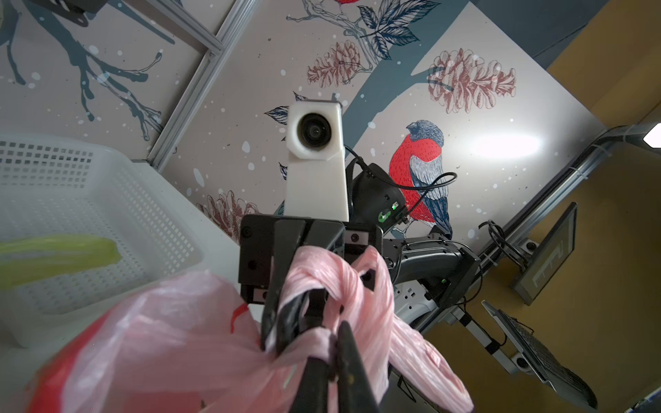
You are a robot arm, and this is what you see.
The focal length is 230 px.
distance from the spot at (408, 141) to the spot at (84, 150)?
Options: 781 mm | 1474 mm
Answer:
781 mm
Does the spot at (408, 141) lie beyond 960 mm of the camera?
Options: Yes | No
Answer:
No
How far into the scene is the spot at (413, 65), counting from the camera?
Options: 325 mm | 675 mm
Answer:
675 mm
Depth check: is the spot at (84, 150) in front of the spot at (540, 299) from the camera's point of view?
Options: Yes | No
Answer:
Yes
